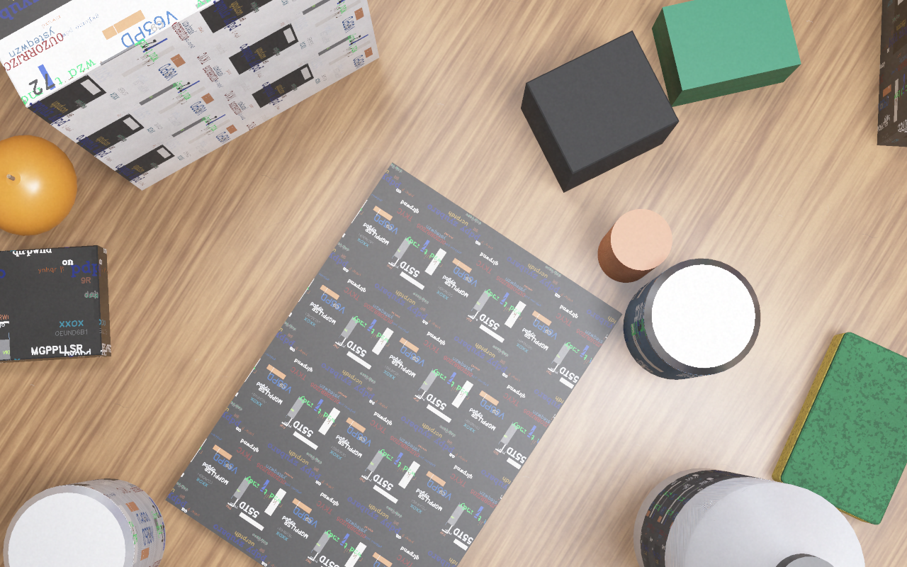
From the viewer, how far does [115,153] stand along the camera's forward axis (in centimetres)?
92.2

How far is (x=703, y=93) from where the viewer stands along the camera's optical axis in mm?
1020

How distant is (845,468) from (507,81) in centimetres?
32.3

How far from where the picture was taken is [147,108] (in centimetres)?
87.1

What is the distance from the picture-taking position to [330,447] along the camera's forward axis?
3.268 feet

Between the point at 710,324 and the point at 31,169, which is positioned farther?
the point at 31,169

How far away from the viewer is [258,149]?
3.426ft

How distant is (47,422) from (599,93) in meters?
0.40

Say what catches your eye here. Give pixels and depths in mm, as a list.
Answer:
- sponge [851, 429]: 995 mm
- cylinder [635, 245]: 950 mm

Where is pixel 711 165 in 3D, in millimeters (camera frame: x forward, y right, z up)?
(1043, 166, 76)

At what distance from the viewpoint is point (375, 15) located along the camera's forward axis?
105.1cm

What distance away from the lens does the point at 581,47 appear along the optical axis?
1.05 metres

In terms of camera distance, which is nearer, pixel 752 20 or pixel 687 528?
pixel 687 528

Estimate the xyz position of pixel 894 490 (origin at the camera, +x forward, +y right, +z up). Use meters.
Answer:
(0.993, 0.269, -0.126)

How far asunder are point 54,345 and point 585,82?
1.194 ft

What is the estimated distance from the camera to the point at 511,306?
100.3cm

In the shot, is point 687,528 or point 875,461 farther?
point 875,461

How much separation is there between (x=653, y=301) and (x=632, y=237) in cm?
5.2
